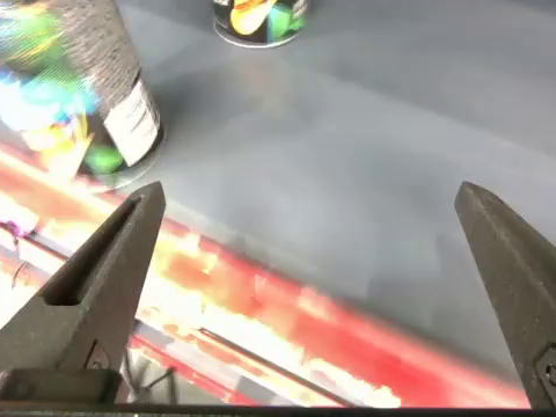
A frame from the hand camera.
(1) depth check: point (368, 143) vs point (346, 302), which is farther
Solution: point (368, 143)
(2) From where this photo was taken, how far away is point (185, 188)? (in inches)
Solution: 8 inches
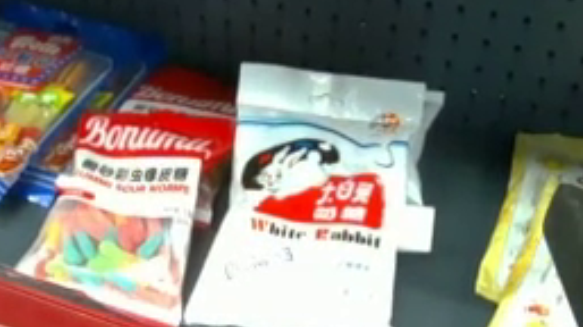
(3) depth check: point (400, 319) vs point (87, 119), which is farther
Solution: point (87, 119)
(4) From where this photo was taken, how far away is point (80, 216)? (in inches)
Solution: 21 inches
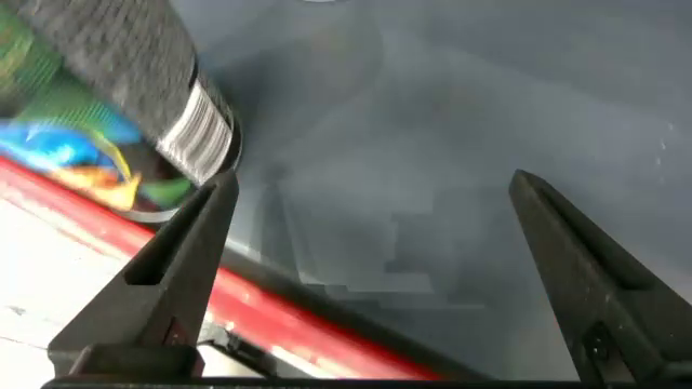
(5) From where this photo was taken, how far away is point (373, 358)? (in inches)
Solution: 5 inches
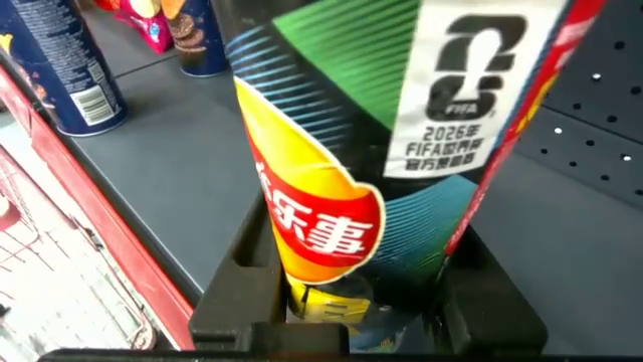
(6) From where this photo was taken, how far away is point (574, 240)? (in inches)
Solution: 10 inches
